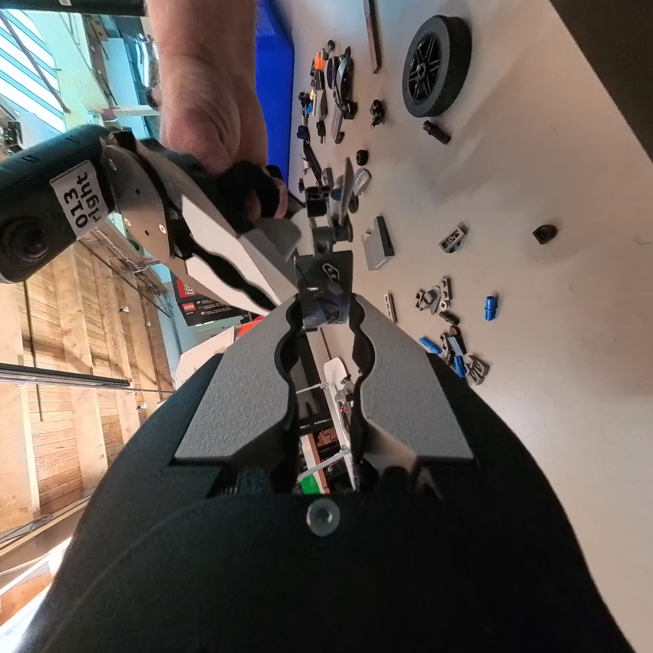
Relative to the camera, the point at (496, 229) sits at a depth of 157 millimetres.
Straight-line distance, the point at (626, 542) to the point at (496, 229): 170 millimetres.
From the viewpoint of this photo, the point at (117, 417) is 4921 millimetres away.
Between the point at (525, 269) and the point at (221, 366), the nearer to the camera turns out to be the point at (221, 366).
The z-distance from the camera to the point at (286, 447) is 73 millimetres.
Between the point at (94, 600) and the point at (626, 542), the lens is nearest to the point at (94, 600).
The direct distance between the point at (525, 269) and the point at (117, 417) works out to 6363 millimetres.
